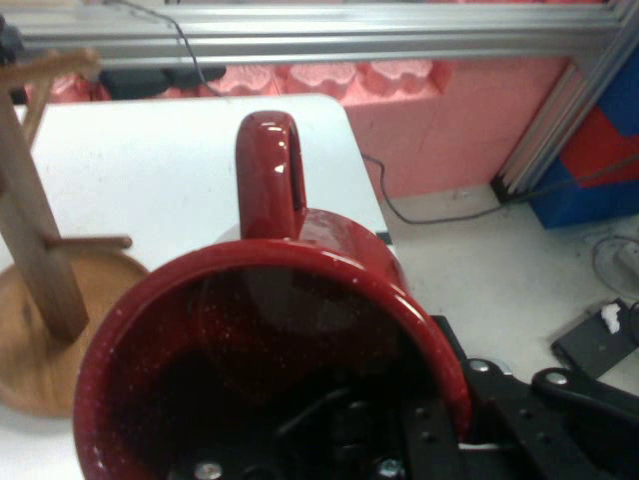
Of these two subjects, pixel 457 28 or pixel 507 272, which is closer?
pixel 457 28

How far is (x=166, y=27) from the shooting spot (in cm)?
77.4

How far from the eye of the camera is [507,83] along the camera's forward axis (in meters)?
1.121

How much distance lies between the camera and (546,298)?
124.9 cm

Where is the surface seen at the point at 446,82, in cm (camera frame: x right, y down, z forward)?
(22.5, -27.8, 107.7)

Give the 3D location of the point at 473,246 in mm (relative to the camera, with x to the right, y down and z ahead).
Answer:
(330, 15, 1299)

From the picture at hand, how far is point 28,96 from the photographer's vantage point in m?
0.708

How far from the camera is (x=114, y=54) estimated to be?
30.31 inches

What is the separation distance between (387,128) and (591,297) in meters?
0.566

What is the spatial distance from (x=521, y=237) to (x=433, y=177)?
0.236 metres

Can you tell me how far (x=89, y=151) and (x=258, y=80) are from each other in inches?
17.84

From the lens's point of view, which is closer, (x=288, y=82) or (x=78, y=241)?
(x=78, y=241)

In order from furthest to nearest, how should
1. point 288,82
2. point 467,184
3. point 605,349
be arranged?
point 467,184
point 605,349
point 288,82

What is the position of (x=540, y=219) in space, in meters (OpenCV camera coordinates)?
(0.495, -0.045, 1.365)

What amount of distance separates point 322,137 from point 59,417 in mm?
369

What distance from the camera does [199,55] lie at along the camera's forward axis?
0.802 m

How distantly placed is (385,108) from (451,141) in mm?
209

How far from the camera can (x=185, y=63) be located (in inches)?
31.99

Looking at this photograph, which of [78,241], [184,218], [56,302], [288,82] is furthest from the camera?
[288,82]

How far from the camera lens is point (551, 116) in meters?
1.189

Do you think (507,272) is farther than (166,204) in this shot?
Yes

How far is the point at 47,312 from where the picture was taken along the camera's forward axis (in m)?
0.431

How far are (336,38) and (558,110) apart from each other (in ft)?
1.813
